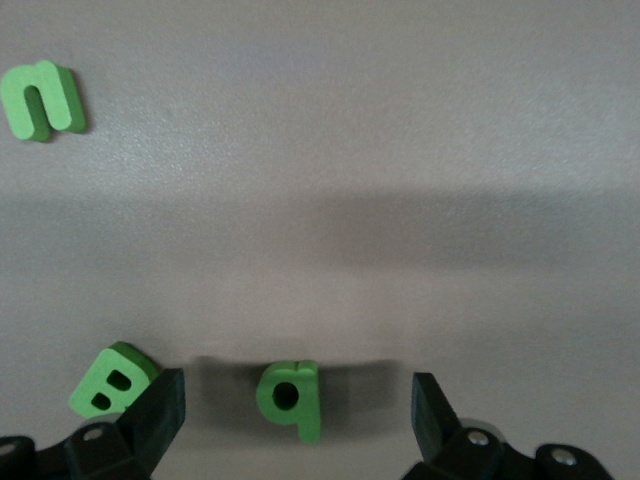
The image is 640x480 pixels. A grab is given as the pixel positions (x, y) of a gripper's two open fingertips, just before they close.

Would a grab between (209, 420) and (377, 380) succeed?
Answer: Yes

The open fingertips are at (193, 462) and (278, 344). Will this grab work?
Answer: No

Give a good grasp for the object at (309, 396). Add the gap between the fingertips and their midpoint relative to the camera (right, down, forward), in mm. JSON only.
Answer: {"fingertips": [[235, 406], [348, 394]], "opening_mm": 46, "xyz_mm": [-13, 64, 157]}

